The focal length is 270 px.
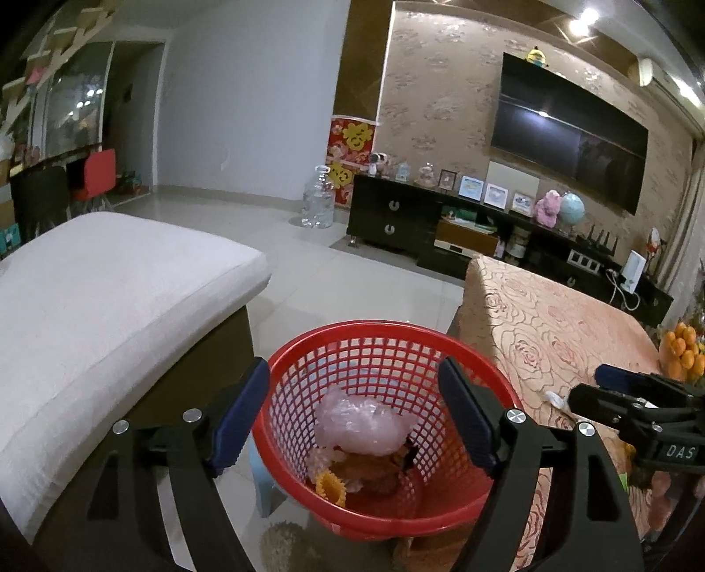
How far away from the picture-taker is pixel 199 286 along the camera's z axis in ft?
1.125

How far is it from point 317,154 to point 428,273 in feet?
4.051

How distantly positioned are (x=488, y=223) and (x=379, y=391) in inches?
55.89

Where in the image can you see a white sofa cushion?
(102,299)

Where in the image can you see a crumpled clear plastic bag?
(364, 425)

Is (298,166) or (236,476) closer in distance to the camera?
(236,476)

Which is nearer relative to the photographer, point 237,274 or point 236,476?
point 237,274

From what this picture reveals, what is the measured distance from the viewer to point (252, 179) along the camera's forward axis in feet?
7.125

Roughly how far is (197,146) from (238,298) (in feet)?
8.962

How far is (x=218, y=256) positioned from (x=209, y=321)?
0.389 feet

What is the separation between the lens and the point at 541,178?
138.3 cm

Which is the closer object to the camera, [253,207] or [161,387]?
[161,387]

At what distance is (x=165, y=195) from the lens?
2.457 meters

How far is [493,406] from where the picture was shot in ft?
0.251

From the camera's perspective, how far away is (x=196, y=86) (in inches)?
72.41

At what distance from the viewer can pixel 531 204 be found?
3.984 feet

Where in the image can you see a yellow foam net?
[332,484]

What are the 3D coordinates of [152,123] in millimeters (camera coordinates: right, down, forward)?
(-2471, -2094, 2169)

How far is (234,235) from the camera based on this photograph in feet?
5.325

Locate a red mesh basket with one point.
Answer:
[458,515]

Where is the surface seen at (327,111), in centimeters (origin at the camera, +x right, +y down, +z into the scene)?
(-18.3, -133.4, 168.2)
